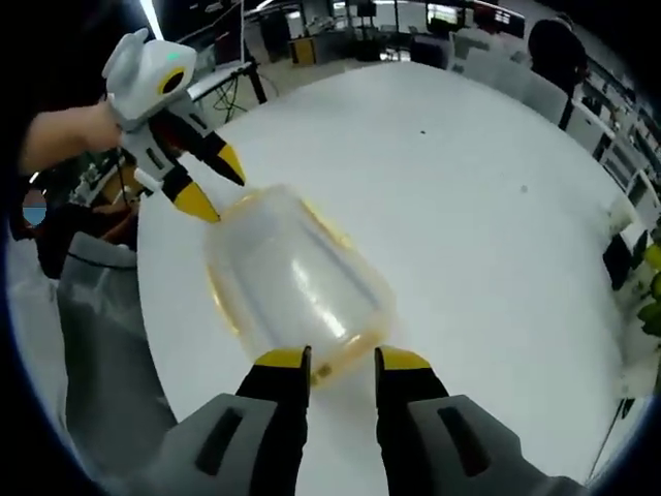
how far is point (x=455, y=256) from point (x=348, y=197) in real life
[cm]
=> Just about 15.2 cm.
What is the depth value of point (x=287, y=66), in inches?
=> It's about 143.7 in away.
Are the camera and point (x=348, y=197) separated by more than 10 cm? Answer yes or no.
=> Yes
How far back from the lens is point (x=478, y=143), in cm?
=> That's 31.5 cm.
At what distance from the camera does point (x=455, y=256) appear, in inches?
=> It's 8.6 in away.
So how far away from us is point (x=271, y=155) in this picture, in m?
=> Estimated at 0.362 m.
